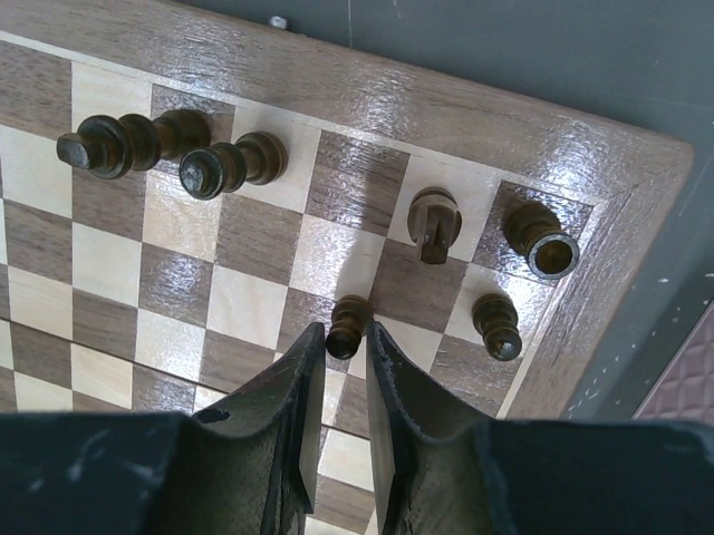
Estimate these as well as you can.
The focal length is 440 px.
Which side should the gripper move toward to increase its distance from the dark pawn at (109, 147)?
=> Right
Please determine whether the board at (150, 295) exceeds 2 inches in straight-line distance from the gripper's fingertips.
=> Yes
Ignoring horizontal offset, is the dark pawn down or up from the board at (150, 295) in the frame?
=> Up
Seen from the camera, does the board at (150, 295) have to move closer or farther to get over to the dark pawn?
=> Closer
